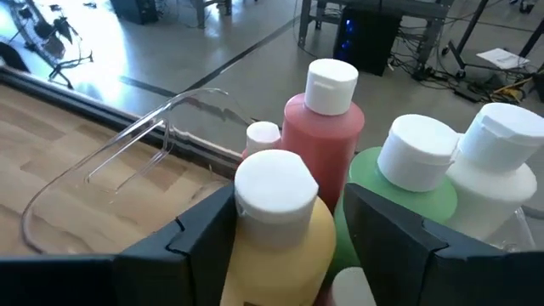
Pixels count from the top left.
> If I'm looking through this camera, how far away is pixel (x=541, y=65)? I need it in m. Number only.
2.352
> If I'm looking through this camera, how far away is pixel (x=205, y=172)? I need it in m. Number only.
0.313
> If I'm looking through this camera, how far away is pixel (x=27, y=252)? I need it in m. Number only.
0.232
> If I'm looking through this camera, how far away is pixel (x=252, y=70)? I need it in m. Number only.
2.339
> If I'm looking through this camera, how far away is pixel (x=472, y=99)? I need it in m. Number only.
2.150
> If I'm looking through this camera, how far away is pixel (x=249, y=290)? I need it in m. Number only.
0.097
